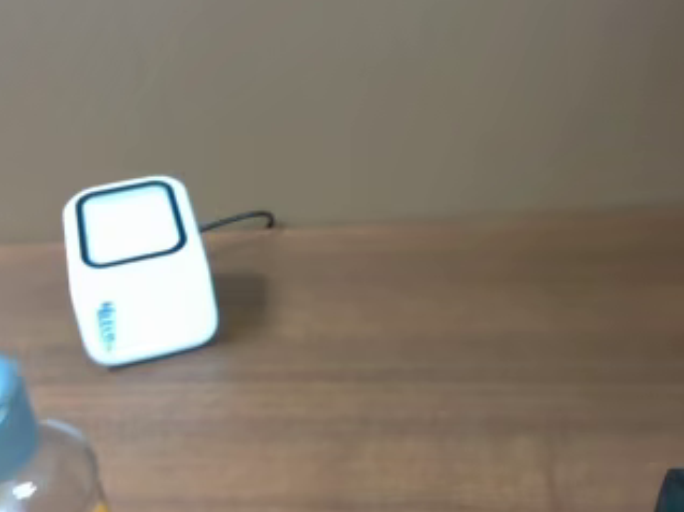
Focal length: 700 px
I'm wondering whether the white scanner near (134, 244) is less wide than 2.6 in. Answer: no
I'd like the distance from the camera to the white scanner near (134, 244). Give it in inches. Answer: 18.6 in
